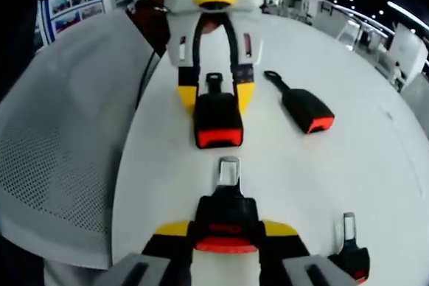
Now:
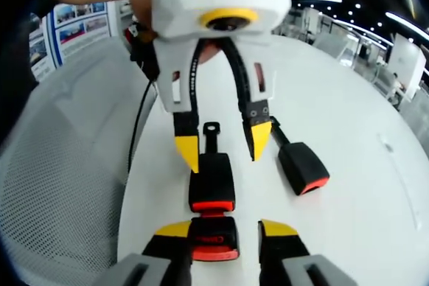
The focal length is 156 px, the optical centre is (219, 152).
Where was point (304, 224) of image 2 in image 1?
[311, 161]
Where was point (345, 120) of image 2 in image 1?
[344, 85]
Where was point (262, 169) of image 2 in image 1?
[267, 110]
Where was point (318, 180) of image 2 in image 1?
[324, 118]
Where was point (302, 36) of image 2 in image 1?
[302, 18]
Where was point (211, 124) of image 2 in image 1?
[214, 74]
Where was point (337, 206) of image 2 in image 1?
[344, 151]
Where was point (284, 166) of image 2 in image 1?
[288, 107]
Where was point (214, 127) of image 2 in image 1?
[216, 76]
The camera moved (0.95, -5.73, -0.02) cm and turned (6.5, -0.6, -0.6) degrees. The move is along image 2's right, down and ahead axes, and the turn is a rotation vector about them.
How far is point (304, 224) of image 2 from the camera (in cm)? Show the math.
Match in image 1: (311, 161)
Lens distortion: too large to triangulate
Estimated depth: about 15.5 cm
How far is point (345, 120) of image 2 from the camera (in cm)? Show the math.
Match in image 1: (344, 85)
Lens distortion: too large to triangulate
Estimated depth: about 28.9 cm
